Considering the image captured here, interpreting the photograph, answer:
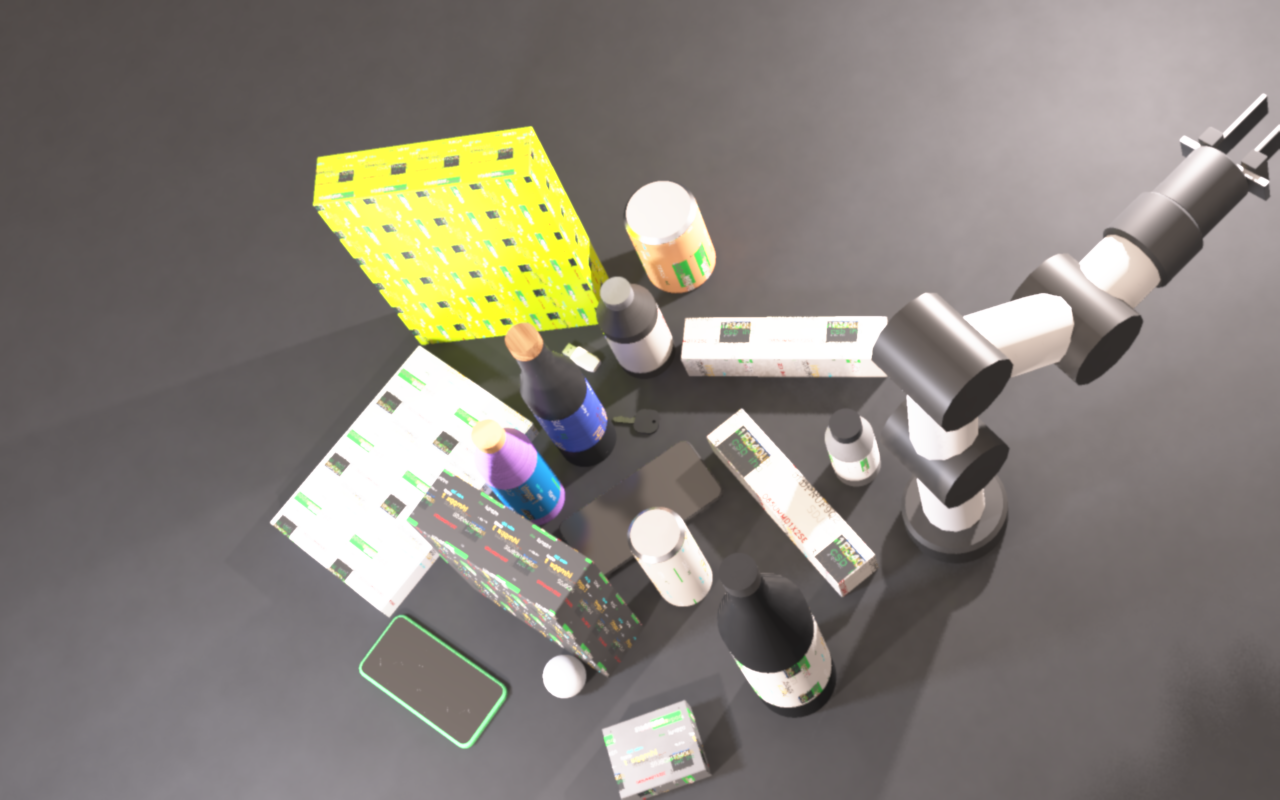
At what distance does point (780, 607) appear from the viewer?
4.279 ft

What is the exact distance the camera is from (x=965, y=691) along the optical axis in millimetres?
1467

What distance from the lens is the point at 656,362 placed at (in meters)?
1.650

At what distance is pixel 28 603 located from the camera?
1.732 metres

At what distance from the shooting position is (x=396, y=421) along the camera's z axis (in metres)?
1.694

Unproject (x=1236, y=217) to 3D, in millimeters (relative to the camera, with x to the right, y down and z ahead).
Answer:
(583, -178, 1599)

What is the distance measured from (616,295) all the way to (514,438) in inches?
6.71

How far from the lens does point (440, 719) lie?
5.126ft

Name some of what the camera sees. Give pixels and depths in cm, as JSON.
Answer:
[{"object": "USB stick", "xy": [582, 357], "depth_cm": 169.4}, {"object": "bottle", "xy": [852, 448], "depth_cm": 150.4}]

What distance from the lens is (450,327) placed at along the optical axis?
1719mm

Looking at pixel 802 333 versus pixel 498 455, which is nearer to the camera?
pixel 498 455

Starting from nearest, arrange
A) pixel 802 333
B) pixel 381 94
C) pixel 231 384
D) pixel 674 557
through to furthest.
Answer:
pixel 674 557 < pixel 802 333 < pixel 231 384 < pixel 381 94

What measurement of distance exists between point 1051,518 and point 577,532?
453mm

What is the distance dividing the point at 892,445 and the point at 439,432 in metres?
0.510

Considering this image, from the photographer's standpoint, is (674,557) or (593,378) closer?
(674,557)

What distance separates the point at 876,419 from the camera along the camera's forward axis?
1.597 meters

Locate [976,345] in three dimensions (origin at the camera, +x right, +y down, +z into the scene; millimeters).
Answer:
(252, -41, 1225)

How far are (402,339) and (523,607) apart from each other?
1.371 feet
